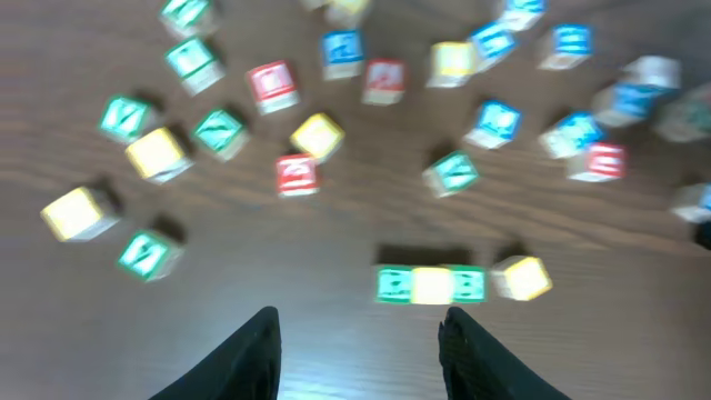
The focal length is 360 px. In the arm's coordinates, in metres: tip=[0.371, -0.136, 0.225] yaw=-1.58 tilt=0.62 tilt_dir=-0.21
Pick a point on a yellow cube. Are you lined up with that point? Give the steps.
Yellow cube: pixel (433, 279)
Where the gripper would land if lowered straight down: (319, 276)
Gap right in the image ≈ 0.095 m
Gap up in the image ≈ 0.000 m
Image right, in the arm's axes = (cos(yaw), sin(yaw)) = (cos(-1.58), sin(-1.58)) = (-0.009, -1.000)
Image up, in the arm's axes = (-sin(yaw), cos(yaw)) = (1.000, -0.009)
Move = gap right × image right + gap up × image up = 0.095 × (-0.009, -1.000) + 0.000 × (1.000, -0.009) = (-0.001, -0.095) m
New position = tip + move = (0.371, -0.136) + (-0.001, -0.095) = (0.370, -0.231) m
Distance to move = √((-0.001)² + (-0.095)²) = 0.095 m
Lined up (within 0.02 m)? 0.095 ≥ 0.02, so no
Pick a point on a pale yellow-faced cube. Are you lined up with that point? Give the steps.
Pale yellow-faced cube: pixel (317, 138)
Where the gripper would land if lowered straight down: (319, 276)
Gap right in the image ≈ -0.006 m
Gap up in the image ≈ 0.117 m
Image right, in the arm's axes = (cos(yaw), sin(yaw)) = (cos(-1.58), sin(-1.58)) = (-0.009, -1.000)
Image up, in the arm's axes = (-sin(yaw), cos(yaw)) = (1.000, -0.009)
Move = gap right × image right + gap up × image up = -0.006 × (-0.009, -1.000) + 0.117 × (1.000, -0.009) = (0.117, 0.005) m
New position = tip + move = (0.371, -0.136) + (0.117, 0.005) = (0.488, -0.131) m
Distance to move = √(0.117² + 0.005²) = 0.117 m
Lined up (within 0.02 m)? 0.117 ≥ 0.02, so no
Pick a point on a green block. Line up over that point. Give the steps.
Green block: pixel (393, 273)
Where the gripper would land if lowered straight down: (319, 276)
Gap right in the image ≈ 0.060 m
Gap up in the image ≈ 0.005 m
Image right, in the arm's axes = (cos(yaw), sin(yaw)) = (cos(-1.58), sin(-1.58)) = (-0.009, -1.000)
Image up, in the arm's axes = (-sin(yaw), cos(yaw)) = (1.000, -0.009)
Move = gap right × image right + gap up × image up = 0.060 × (-0.009, -1.000) + 0.005 × (1.000, -0.009) = (0.004, -0.060) m
New position = tip + move = (0.371, -0.136) + (0.004, -0.060) = (0.375, -0.196) m
Distance to move = √(0.004² + (-0.060)²) = 0.060 m
Lined up already (within 0.02 m)? 0.060 ≥ 0.02, so no
